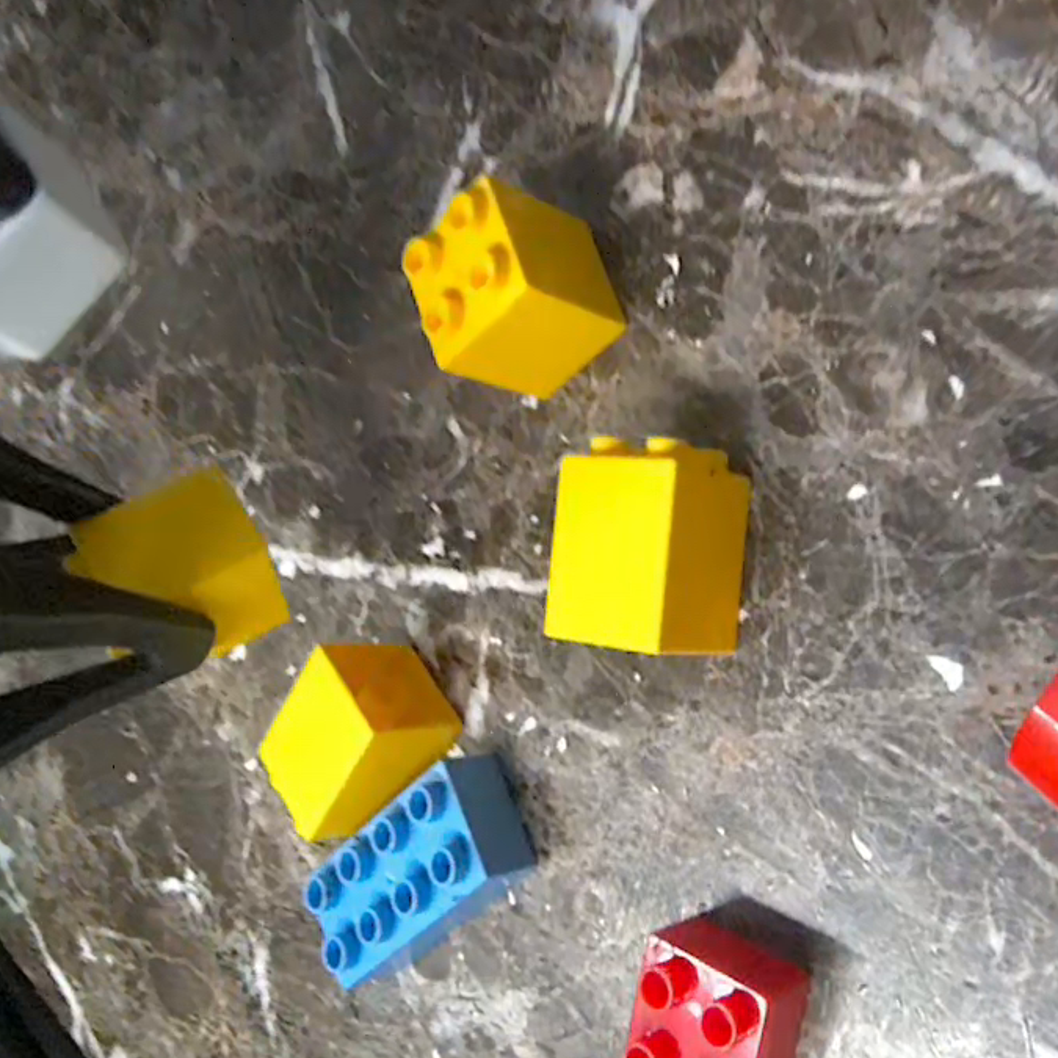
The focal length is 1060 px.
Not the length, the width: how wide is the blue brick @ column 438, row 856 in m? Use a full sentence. Width-wise, the blue brick @ column 438, row 856 comes in at 0.04 m.
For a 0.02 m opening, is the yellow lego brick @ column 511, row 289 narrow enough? No
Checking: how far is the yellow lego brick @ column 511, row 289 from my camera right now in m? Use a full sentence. From the lens, the yellow lego brick @ column 511, row 289 is about 0.24 m away.
